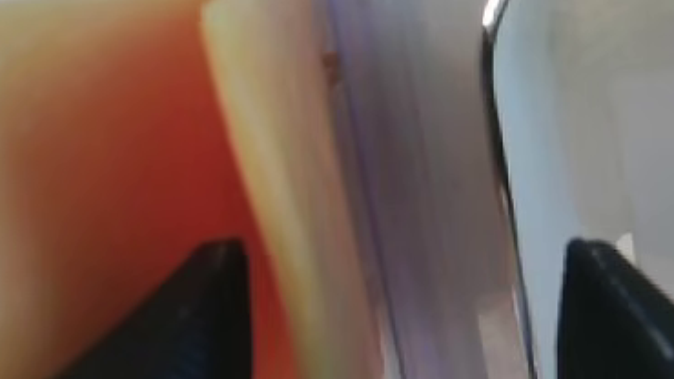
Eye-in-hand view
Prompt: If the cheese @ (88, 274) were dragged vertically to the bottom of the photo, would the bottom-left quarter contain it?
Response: yes

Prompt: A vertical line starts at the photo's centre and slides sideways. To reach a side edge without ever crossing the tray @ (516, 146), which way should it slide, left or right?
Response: left

